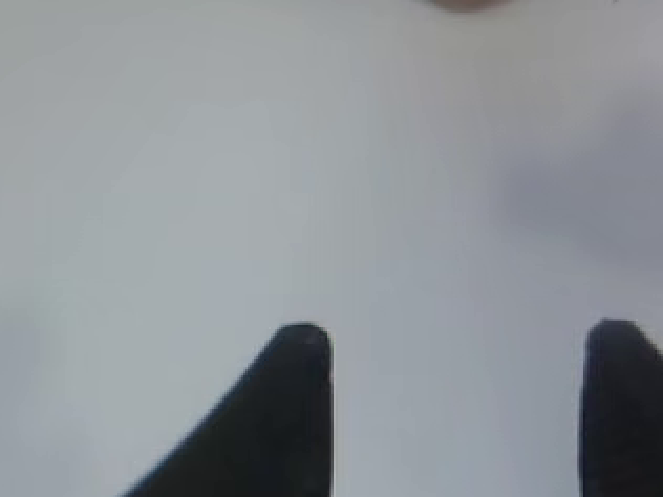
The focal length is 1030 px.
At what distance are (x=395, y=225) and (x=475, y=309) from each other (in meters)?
0.044

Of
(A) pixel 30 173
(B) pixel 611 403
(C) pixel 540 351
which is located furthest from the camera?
(A) pixel 30 173

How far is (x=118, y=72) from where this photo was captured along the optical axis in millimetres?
416

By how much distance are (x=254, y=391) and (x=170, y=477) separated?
0.016 m

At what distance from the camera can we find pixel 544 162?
394 mm

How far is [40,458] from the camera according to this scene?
0.383 meters

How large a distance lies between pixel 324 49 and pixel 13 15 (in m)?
0.126

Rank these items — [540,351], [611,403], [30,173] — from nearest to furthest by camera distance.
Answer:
[611,403]
[540,351]
[30,173]

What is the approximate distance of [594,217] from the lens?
0.387 meters

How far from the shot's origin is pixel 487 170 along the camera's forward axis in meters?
0.395

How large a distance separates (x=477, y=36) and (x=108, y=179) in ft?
0.508

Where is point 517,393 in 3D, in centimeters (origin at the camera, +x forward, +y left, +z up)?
(37.5, -6.7, -5.2)

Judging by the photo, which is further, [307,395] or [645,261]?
[645,261]

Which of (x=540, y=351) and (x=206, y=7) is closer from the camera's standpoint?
(x=540, y=351)

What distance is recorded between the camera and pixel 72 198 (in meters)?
0.405

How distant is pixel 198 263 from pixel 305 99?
7.5cm

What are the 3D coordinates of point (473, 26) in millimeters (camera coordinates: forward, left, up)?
(409, -57, 90)

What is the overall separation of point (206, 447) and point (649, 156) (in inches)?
13.00

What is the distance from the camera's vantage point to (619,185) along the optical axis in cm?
38.9

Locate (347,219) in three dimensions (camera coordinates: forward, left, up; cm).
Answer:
(39.5, -0.6, 1.1)

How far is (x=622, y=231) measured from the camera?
385 mm

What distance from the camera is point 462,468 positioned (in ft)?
1.215
